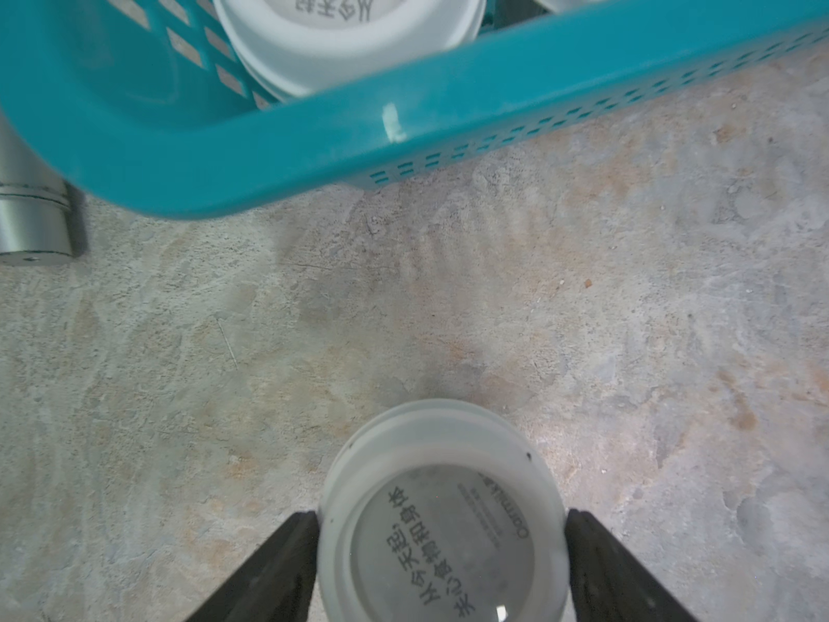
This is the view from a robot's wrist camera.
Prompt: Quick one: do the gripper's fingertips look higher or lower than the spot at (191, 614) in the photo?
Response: higher

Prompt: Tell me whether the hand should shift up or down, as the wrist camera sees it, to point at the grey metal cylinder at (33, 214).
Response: up

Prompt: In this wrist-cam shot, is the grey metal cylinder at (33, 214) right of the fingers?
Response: nope

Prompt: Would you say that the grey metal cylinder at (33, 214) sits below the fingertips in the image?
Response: nope

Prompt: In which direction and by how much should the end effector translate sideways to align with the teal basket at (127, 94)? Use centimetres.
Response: 6.4 centimeters left

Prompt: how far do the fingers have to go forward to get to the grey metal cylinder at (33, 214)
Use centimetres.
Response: 8.2 centimeters

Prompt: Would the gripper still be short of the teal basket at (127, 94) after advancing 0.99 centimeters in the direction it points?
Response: yep

